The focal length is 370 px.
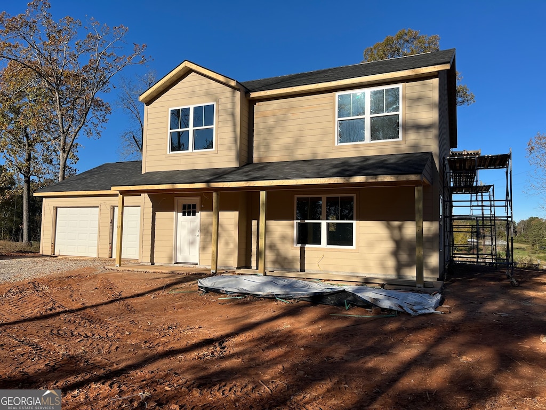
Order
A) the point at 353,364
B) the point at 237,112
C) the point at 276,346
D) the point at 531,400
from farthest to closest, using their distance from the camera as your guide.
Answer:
the point at 237,112, the point at 276,346, the point at 353,364, the point at 531,400

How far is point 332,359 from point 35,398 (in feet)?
10.2

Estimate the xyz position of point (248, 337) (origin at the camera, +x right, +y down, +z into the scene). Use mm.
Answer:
(-356, 1942, 5477)

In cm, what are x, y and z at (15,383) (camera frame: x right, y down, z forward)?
(-271, 187, 392)

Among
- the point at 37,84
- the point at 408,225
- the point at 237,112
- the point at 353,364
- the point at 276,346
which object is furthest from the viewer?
the point at 37,84

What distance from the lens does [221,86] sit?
462 inches

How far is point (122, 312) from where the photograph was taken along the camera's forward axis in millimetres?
7137

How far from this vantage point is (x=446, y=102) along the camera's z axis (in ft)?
40.5

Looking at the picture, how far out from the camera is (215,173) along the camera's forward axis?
11.1 metres

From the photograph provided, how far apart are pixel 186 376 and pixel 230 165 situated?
26.6ft

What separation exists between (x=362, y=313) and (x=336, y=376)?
2.72 m

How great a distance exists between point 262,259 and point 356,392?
655 cm

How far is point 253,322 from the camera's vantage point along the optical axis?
243 inches

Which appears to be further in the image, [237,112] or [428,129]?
[237,112]

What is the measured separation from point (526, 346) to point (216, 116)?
32.0 feet

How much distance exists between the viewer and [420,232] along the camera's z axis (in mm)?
8148

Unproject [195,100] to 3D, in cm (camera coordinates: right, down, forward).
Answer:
(-250, -340, 1214)

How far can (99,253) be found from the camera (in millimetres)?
15320

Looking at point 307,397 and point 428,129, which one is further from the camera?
point 428,129

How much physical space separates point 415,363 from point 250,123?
920cm

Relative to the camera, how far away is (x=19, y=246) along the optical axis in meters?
21.1

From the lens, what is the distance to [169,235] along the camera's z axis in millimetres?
12250
